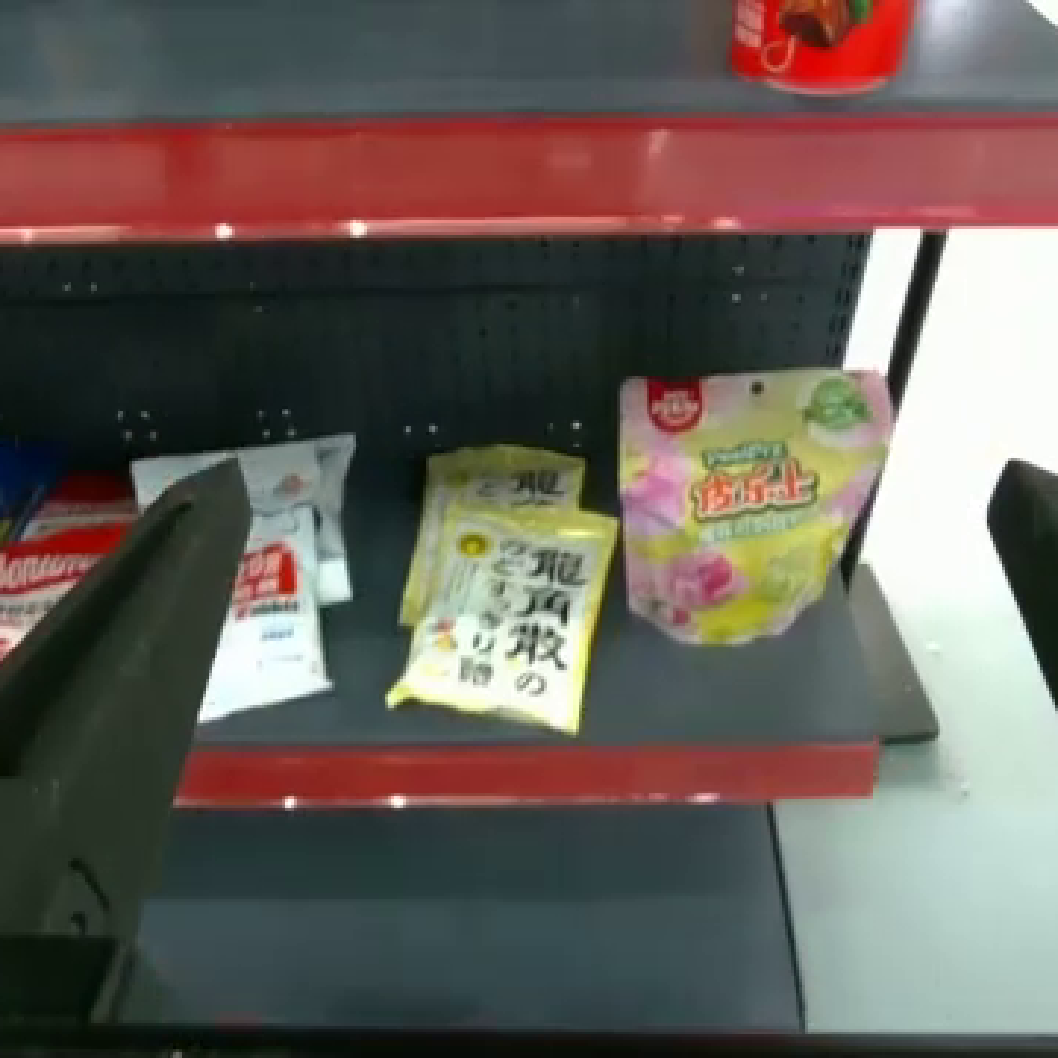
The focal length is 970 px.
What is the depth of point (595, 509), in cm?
80.4
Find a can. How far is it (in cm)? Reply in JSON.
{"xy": [809, 54], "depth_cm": 34.1}
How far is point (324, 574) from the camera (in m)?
0.717
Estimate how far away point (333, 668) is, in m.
0.691
